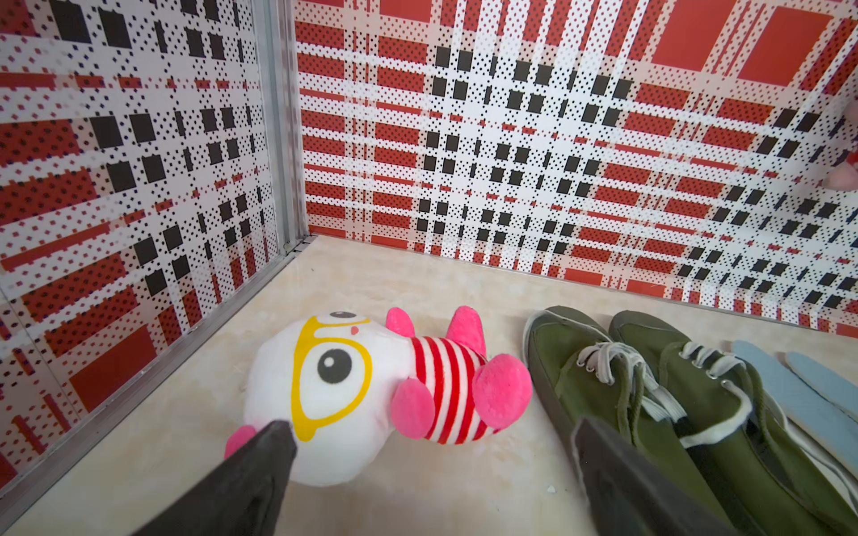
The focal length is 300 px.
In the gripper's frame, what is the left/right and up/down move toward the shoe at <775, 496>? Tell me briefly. About 22.3 centimeters right and 12.6 centimeters down.
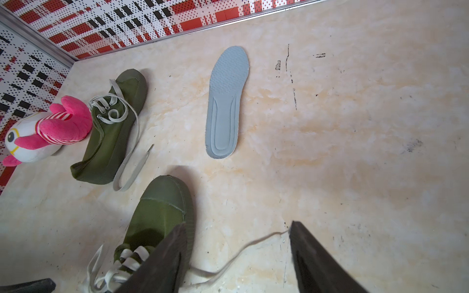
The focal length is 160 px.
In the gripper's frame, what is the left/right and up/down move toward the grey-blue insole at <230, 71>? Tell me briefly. About 1.5 centimeters left and 6.0 centimeters up.
